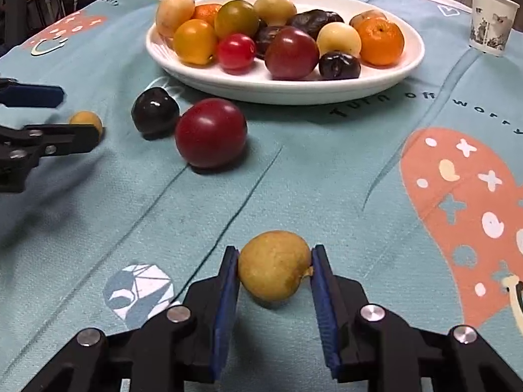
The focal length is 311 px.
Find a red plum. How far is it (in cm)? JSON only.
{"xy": [209, 140], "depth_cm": 15.7}
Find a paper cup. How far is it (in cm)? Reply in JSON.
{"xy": [492, 21], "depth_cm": 29.1}
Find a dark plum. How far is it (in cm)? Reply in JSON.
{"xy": [155, 113], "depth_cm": 18.5}
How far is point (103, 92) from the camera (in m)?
0.23
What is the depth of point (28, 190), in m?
0.16
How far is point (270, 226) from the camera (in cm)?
15.1
